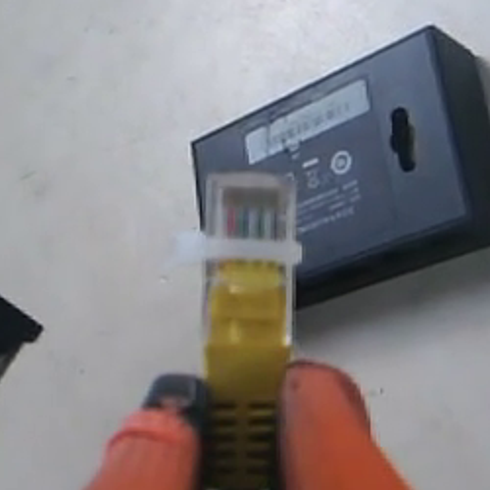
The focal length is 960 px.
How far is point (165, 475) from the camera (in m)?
0.09
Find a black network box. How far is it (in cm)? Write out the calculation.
Position in the image: (365, 159)
Opposite edges: (318, 79), (384, 280)
Span in the image = sqrt((384 - 318)**2 + (280 - 79)**2) = 212 px
Physical span ~ 5.5 cm
Depth = focal length * physical span / span in the image = 960 * 5.5 / 212 = 24.9 cm
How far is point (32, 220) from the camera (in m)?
0.37
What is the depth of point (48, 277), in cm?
35.2
